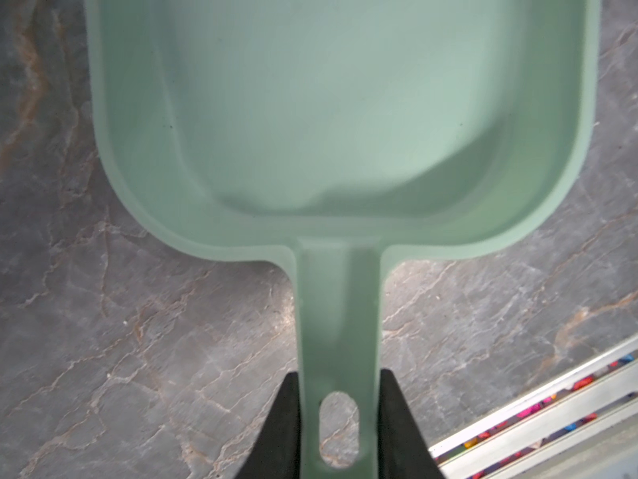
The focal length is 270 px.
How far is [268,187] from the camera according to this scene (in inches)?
4.25

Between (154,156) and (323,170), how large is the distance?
5.9 centimetres

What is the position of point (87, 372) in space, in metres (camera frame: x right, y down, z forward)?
(-0.126, 0.067, 0.155)

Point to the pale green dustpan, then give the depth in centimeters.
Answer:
(339, 124), 10.2 centimeters

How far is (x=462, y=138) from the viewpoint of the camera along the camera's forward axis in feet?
0.321

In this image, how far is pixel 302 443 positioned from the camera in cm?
7.8

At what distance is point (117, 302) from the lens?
0.143 m

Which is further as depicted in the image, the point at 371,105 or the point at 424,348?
the point at 424,348

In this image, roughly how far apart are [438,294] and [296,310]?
0.309 ft

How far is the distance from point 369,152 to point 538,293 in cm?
12.5

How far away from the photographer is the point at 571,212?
13.0 cm

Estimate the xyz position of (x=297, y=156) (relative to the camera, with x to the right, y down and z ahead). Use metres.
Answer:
(-0.008, -0.030, 0.105)

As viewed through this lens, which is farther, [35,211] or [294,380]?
[35,211]

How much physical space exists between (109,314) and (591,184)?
0.252 meters

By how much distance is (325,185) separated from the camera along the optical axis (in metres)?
0.106

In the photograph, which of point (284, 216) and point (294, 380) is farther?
point (284, 216)

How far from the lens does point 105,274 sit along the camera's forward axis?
0.139m

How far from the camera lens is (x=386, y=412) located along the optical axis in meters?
0.073
